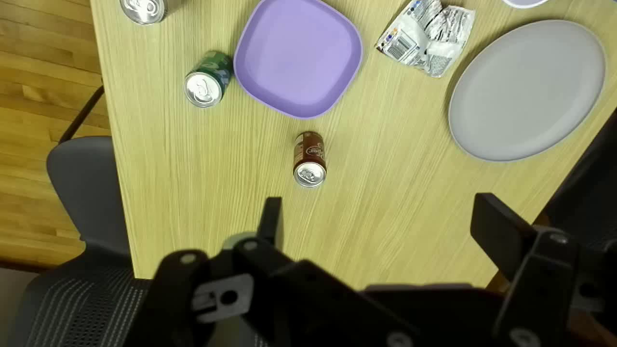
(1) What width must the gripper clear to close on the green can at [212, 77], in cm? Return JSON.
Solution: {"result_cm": 5.2}
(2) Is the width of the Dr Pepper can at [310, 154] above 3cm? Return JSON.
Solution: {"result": true}
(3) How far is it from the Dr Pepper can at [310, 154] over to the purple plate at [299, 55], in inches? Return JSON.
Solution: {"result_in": 6.4}
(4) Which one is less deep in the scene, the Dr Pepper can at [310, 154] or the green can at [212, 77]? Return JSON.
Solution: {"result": "green can"}
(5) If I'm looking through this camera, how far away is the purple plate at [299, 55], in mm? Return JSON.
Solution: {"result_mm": 575}
